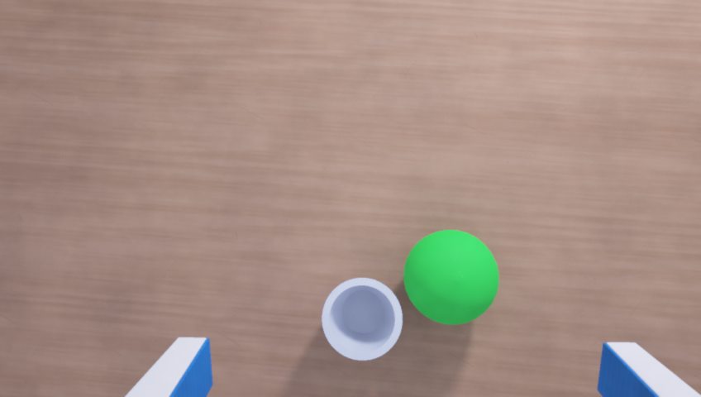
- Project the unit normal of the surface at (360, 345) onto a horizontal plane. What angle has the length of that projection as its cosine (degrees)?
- 7°
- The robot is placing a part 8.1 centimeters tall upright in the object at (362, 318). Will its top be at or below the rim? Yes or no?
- No
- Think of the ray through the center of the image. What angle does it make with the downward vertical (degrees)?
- 8°
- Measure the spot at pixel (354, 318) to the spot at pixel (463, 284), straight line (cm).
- 9.9 centimeters
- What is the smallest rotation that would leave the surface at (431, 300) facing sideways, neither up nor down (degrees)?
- 47°
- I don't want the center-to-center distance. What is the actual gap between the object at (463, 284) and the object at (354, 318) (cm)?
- 0.9 centimeters
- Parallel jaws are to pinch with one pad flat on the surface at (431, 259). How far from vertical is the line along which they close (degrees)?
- 39°
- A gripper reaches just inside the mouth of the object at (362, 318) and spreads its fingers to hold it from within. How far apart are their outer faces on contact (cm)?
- 4.5 centimeters
